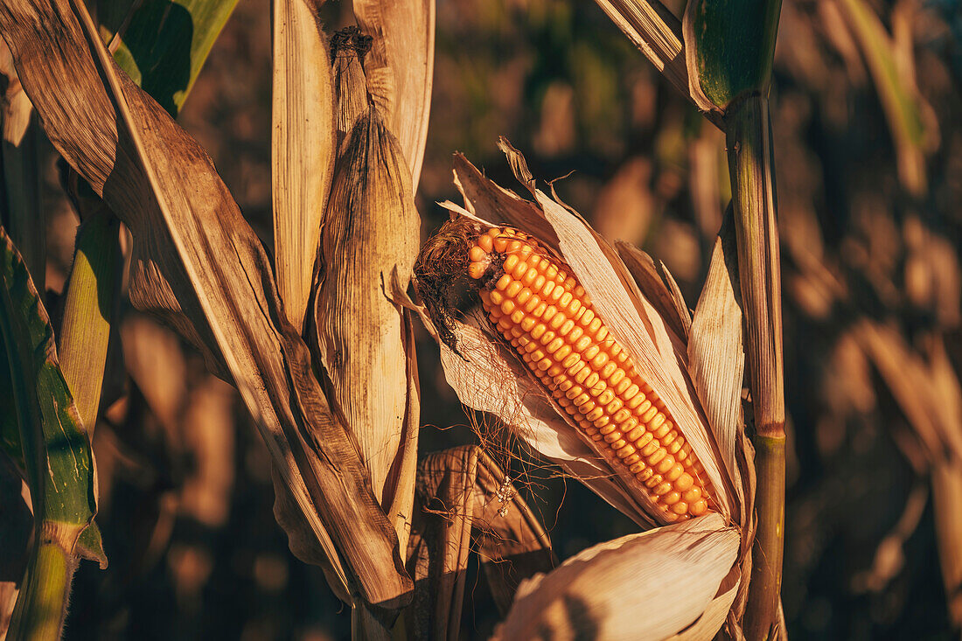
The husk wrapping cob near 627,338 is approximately 14.4 centimetres in width.
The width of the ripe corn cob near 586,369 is 4.1 centimetres.
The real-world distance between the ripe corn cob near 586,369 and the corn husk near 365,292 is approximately 11.3 centimetres.
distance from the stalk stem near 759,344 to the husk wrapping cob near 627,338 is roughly 6.2 centimetres
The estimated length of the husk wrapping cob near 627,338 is 25.7 centimetres.
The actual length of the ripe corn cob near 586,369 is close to 17.5 centimetres.
